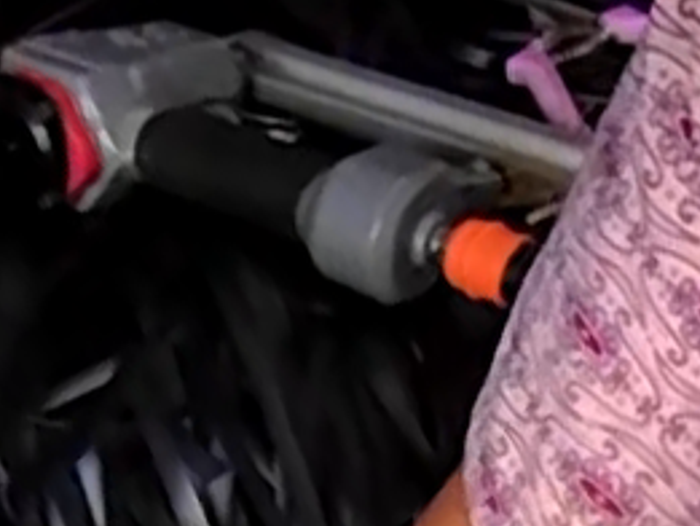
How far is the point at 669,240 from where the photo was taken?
0.936 feet

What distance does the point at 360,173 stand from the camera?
55.7 centimetres

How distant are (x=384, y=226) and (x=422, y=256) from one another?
0.023 m

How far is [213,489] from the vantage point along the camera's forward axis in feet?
1.706

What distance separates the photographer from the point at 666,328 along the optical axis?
0.955 ft

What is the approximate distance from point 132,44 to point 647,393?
1.281ft

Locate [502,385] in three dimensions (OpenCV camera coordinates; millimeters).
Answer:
(33, 26, 334)

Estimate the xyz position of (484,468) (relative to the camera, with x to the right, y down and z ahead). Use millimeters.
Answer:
(30, 46, 342)

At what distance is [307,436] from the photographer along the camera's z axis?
20.96 inches

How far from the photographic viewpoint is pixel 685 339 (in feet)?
0.950

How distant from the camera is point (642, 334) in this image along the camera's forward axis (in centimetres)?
29.5

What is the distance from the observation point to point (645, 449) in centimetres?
30.3

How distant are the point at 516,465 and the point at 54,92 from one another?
329mm

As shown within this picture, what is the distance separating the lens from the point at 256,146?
2.123ft

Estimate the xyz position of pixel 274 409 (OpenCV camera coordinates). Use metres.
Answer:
(-0.026, 0.050, 0.529)
